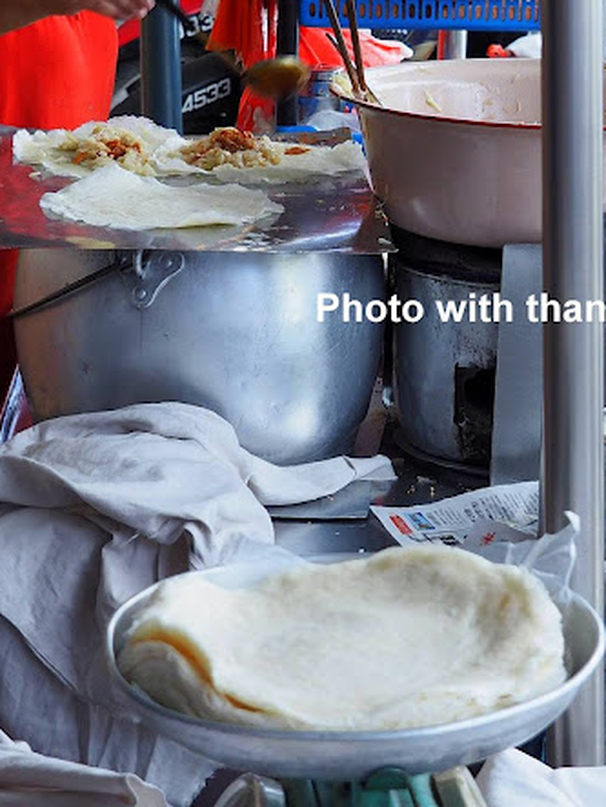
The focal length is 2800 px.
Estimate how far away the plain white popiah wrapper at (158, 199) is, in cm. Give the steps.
Opposite edges: (47, 193), (265, 218)
Physical size ≈ 21.0 cm
Size in pixels = √((265 - 47)² + (218 - 193)²) = 219 px
Distance from the camera = focal length × physical size / size in pixels = 2800 × 21.0 / 219 = 268.5 cm
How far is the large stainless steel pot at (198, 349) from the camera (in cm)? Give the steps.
Opposite edges: (16, 351), (380, 360)
Physical size ≈ 33.3 cm
Size in pixels = √((380 - 16)² + (360 - 351)²) = 364 px
Distance from the camera = focal length × physical size / size in pixels = 2800 × 33.3 / 364 = 256.2 cm
